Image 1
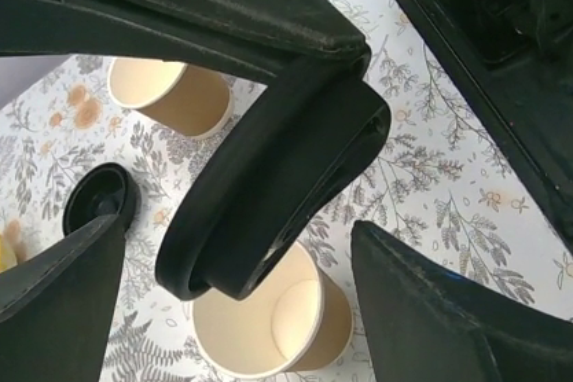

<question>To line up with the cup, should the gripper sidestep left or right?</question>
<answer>Left.</answer>
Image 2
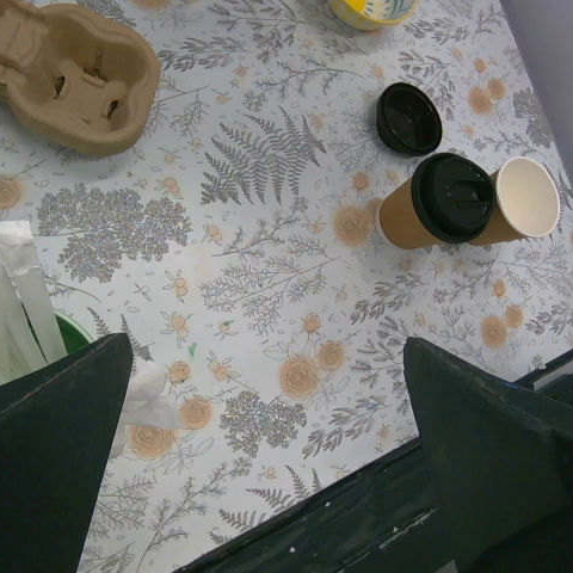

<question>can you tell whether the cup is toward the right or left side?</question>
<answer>Right.</answer>
